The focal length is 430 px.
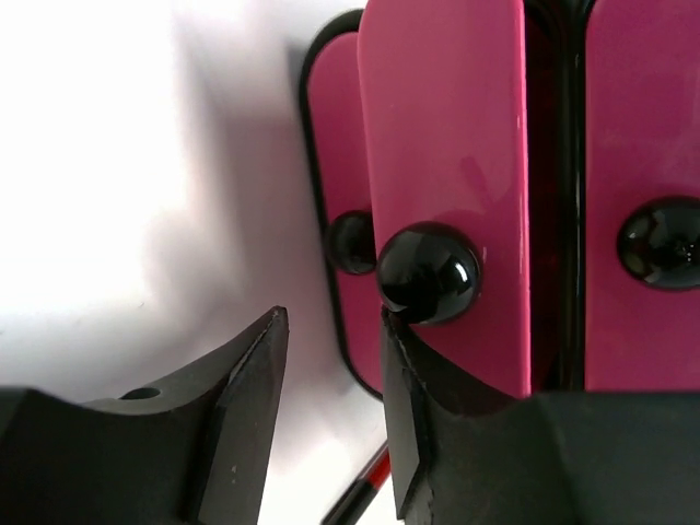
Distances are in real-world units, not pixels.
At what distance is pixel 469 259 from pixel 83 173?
119mm

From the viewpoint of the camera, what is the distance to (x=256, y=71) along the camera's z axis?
18.7 cm

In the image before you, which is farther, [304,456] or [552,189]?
[304,456]

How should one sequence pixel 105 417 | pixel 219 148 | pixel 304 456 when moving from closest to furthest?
1. pixel 105 417
2. pixel 219 148
3. pixel 304 456

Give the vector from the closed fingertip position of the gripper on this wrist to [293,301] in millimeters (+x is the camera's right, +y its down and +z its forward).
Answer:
(-22, 0, 64)

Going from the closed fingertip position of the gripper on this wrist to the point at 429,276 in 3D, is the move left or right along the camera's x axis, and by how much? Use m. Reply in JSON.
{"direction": "right", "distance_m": 0.028}

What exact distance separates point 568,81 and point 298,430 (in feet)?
0.64

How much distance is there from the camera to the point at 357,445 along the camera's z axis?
0.882ft

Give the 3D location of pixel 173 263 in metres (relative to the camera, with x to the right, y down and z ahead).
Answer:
(-0.065, -0.002, 0.157)

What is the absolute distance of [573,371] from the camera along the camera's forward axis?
17.6 centimetres

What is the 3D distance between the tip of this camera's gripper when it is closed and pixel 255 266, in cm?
5.8

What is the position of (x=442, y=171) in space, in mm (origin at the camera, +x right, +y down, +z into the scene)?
(27, -29, 127)

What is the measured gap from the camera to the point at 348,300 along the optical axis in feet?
0.74

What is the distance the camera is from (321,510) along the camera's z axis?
23.8 centimetres

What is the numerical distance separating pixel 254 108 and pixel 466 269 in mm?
122

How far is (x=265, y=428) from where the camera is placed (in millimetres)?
109

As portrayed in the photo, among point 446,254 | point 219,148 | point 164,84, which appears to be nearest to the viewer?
point 446,254

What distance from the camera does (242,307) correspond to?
0.608 ft

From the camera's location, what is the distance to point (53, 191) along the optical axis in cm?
12.3

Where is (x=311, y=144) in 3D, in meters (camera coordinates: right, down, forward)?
(-0.020, -0.063, 0.217)

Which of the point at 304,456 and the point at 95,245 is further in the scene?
the point at 304,456

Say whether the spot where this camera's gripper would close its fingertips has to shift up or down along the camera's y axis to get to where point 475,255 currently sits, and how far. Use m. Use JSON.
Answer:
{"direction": "up", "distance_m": 0.020}

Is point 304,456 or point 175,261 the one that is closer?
point 175,261

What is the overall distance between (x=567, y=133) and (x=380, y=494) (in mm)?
256

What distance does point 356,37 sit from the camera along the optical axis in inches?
7.16

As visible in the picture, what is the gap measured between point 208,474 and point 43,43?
0.13 meters

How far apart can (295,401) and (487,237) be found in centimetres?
13.8
